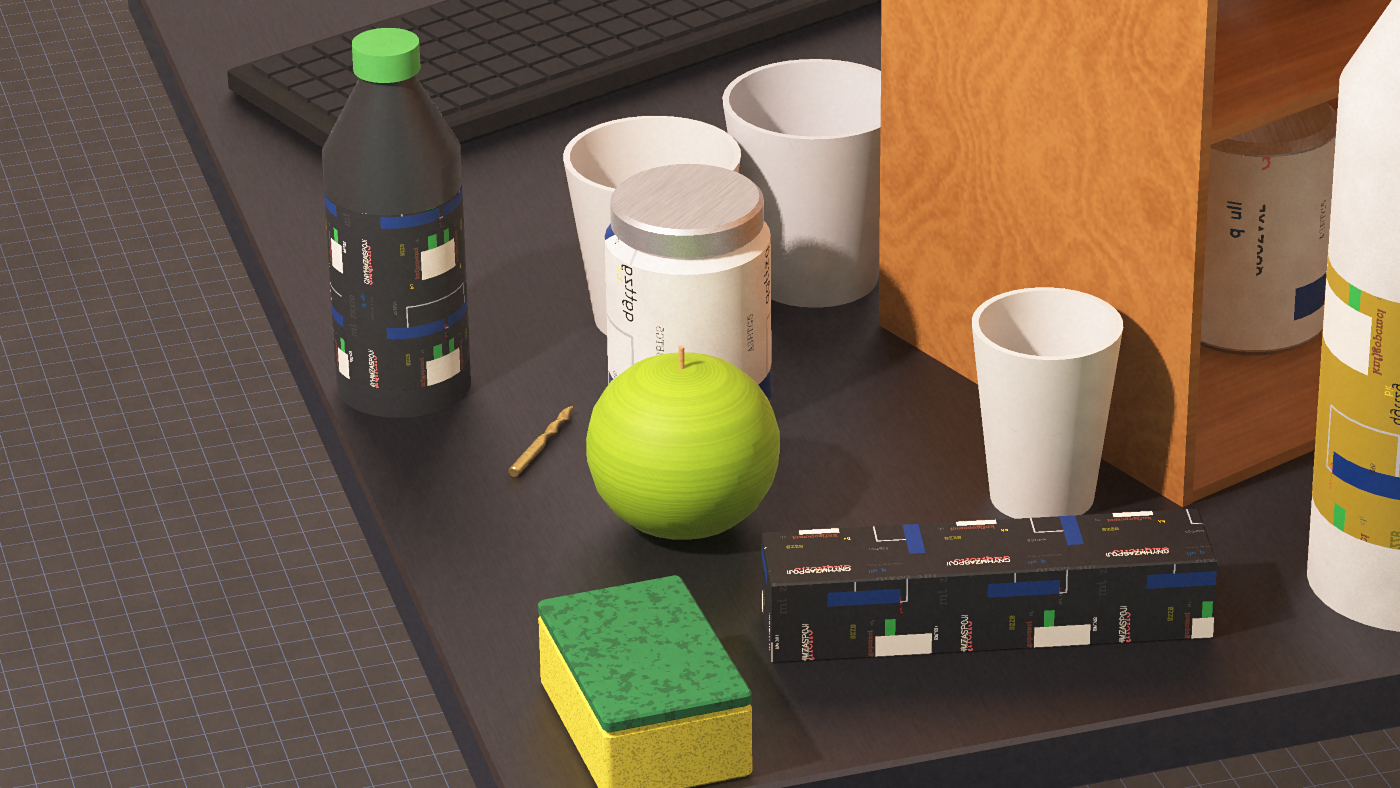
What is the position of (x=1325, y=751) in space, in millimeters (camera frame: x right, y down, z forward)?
(430, 246, 2962)

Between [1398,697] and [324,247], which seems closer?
[1398,697]

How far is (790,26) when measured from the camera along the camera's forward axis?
2334mm

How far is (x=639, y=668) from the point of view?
5.643 feet

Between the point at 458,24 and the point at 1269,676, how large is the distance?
2.354 feet

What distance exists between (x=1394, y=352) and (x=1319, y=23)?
8.52 inches

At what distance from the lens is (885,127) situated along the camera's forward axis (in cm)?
199.4

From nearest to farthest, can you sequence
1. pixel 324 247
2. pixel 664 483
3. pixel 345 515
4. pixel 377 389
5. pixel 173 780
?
pixel 664 483 < pixel 377 389 < pixel 324 247 < pixel 173 780 < pixel 345 515

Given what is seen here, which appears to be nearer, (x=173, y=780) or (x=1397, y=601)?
(x=1397, y=601)

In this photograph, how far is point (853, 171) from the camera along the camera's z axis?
2.02m

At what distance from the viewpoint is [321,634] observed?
3108 mm

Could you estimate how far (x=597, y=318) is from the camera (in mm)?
2046

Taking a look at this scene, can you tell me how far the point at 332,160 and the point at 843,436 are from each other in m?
0.26

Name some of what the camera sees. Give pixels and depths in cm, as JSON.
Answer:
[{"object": "jar", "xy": [689, 269], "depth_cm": 190.9}, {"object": "cup", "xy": [1045, 396], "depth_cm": 185.0}]

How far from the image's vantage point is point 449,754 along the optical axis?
2.97m

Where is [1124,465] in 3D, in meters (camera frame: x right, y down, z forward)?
(0.190, 0.032, 1.925)

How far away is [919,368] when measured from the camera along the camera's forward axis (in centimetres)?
201.2

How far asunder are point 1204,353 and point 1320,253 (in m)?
0.07
